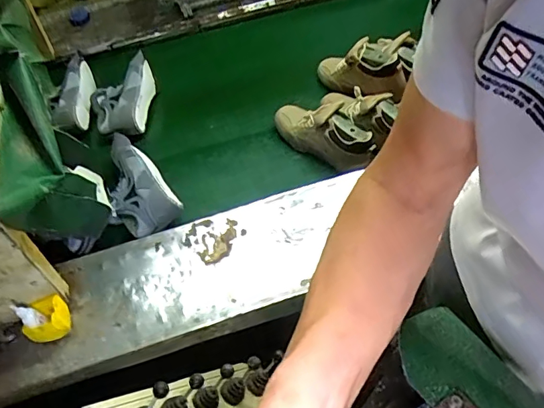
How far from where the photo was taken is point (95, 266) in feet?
2.892

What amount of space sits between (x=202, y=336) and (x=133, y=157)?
0.427 m

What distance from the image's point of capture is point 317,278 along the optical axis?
0.398 meters

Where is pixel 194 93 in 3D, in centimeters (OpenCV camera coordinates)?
(-23.4, -33.4, 140.7)

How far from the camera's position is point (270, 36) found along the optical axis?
4.775 ft

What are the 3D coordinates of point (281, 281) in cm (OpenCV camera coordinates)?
(1.7, 14.1, 84.8)

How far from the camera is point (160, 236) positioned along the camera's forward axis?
3.021 feet

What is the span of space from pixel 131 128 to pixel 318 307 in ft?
3.179

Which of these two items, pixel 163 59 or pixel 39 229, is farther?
pixel 163 59

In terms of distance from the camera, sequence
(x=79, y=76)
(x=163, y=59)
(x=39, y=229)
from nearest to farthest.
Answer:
(x=39, y=229) < (x=79, y=76) < (x=163, y=59)

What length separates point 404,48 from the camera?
1101 millimetres

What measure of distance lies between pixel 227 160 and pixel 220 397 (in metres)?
0.561

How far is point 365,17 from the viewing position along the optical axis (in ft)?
4.881

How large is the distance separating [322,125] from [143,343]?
0.574m

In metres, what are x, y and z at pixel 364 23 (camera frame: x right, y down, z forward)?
(0.294, -0.573, 1.490)

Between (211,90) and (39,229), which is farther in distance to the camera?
(211,90)

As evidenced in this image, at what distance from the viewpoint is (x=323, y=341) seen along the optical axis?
36.1cm

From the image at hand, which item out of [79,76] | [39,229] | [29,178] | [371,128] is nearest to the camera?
[29,178]

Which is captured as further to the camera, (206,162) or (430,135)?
(206,162)

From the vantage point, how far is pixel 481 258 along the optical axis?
0.529 m

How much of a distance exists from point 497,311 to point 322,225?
43.8 cm

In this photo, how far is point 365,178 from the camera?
0.420 meters

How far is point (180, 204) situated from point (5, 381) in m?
0.432
